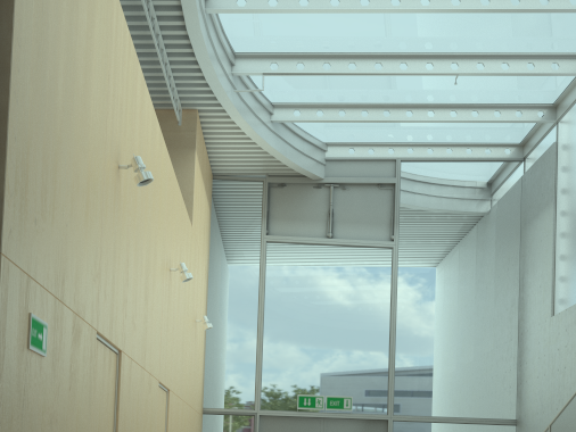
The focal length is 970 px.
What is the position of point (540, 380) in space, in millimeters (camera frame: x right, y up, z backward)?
(3479, -2236, -13040)

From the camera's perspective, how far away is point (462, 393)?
14.2 meters

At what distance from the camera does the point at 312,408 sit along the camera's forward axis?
46.1ft

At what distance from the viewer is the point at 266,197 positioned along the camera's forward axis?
1489cm

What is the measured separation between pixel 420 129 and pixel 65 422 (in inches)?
410

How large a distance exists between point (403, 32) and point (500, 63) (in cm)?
140

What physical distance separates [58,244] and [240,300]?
9930 mm

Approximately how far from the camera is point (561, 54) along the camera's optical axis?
11.8m

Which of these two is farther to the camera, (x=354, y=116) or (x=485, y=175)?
(x=485, y=175)

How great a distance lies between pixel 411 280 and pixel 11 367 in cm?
1123

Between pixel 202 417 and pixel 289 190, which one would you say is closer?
pixel 202 417

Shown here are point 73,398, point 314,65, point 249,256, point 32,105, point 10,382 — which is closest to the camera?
point 10,382

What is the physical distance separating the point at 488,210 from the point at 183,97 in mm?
5440

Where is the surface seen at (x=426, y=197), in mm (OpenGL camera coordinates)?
(2106, 260, -14983)

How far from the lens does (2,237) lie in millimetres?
3727

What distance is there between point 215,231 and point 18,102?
1081 centimetres

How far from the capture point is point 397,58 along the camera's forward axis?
466 inches

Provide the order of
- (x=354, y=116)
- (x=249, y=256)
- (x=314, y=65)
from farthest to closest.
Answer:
(x=249, y=256)
(x=354, y=116)
(x=314, y=65)

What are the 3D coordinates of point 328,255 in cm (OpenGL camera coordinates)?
(61, -60, -1472)

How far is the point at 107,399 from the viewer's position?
6.15 metres

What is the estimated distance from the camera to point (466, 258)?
14748 millimetres

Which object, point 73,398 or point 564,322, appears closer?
point 73,398

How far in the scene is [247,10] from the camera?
33.1 feet
